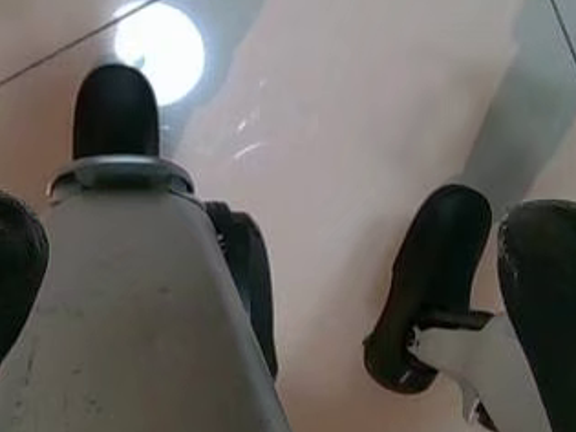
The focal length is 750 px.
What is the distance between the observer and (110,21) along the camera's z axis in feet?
1.934

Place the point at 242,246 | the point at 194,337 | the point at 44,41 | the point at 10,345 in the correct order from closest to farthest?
1. the point at 10,345
2. the point at 194,337
3. the point at 242,246
4. the point at 44,41

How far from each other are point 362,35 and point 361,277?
22.0 cm

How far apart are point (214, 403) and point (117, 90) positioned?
48.2 centimetres

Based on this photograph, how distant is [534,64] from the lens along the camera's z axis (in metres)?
0.676

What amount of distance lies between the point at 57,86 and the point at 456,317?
380mm

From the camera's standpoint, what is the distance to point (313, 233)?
26.74 inches

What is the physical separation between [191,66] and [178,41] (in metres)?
0.024

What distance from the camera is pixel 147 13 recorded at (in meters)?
0.595

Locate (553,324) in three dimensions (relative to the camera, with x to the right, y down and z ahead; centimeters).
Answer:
(3.2, 1.3, 9.5)

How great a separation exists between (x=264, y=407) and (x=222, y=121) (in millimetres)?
509

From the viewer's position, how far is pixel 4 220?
0.304ft

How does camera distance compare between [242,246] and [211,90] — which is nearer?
[242,246]

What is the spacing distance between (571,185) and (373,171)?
191 millimetres

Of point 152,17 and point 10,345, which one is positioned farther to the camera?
point 152,17

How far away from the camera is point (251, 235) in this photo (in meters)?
0.286

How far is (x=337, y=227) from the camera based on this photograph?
684mm

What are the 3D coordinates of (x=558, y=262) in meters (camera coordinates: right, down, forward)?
(0.032, 0.005, 0.094)

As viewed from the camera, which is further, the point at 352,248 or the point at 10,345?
the point at 352,248

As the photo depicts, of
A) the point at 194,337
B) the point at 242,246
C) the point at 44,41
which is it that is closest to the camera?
the point at 194,337

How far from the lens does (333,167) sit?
66.8cm

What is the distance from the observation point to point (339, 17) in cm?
62.5

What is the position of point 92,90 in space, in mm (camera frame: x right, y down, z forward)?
(-158, -101, 586)
